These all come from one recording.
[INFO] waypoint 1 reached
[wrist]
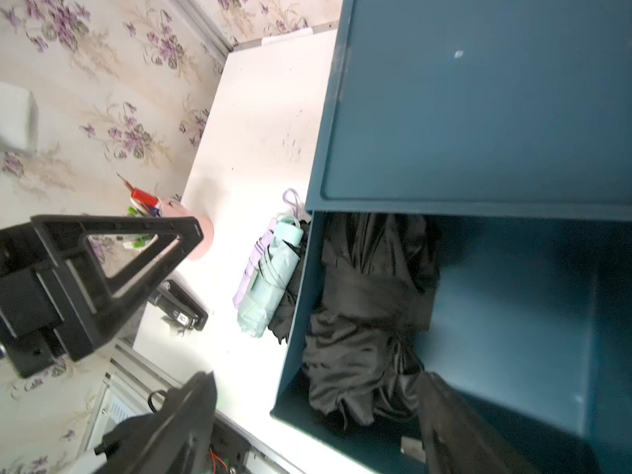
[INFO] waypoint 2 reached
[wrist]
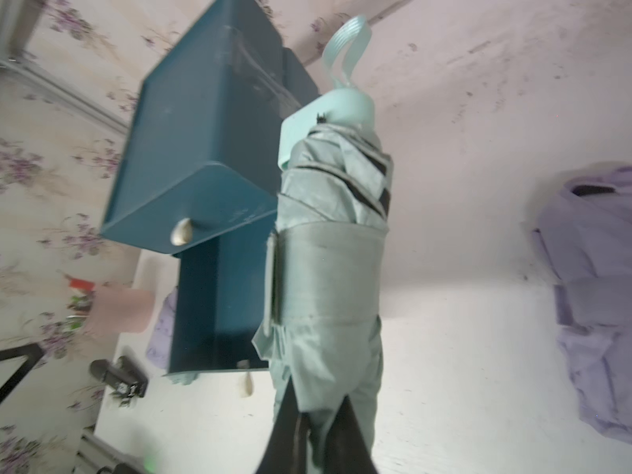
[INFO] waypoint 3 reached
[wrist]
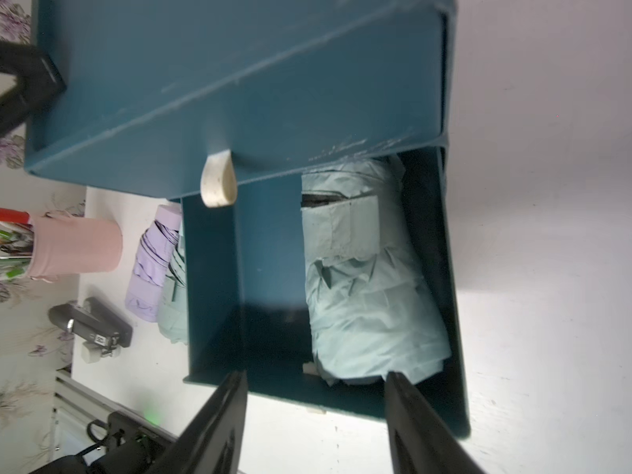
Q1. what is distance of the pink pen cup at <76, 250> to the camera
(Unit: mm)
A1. 403 millimeters

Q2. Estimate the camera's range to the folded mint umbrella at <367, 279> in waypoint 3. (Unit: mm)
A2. 144 millimeters

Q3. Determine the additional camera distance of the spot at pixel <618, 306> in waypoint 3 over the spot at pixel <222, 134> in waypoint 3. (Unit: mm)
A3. 100 millimeters

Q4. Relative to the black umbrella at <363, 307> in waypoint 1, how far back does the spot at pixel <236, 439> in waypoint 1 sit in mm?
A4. 220 millimeters

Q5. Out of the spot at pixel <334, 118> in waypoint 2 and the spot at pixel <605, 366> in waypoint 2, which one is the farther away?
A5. The spot at pixel <605, 366> in waypoint 2

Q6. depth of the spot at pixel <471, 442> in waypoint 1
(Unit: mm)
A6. 66 millimeters

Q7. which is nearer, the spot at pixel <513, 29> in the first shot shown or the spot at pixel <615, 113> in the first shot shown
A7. The spot at pixel <615, 113> in the first shot shown

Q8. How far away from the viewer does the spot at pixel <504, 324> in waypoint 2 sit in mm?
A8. 240 millimeters

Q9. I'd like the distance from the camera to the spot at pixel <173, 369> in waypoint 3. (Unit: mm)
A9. 385 millimeters

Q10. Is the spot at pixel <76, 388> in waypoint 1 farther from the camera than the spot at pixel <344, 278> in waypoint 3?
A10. Yes

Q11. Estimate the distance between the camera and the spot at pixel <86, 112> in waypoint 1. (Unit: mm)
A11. 499 millimeters

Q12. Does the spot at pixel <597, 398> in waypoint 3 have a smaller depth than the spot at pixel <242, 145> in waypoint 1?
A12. Yes

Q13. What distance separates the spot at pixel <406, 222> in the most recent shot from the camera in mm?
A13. 159 millimeters

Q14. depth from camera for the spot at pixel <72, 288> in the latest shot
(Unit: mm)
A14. 549 millimeters

